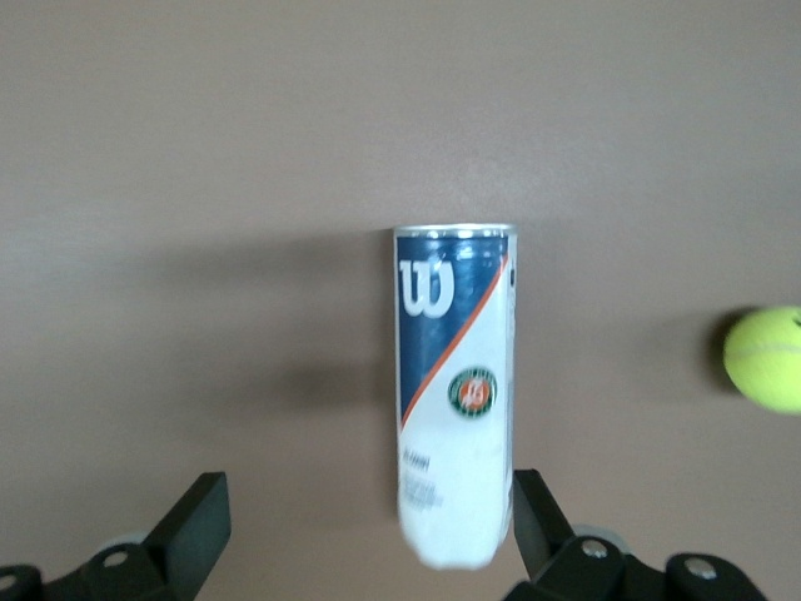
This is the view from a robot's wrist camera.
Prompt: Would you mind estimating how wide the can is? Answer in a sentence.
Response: It measures about 6.9 centimeters.

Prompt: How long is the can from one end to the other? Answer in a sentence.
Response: I'd say 21.0 centimeters.

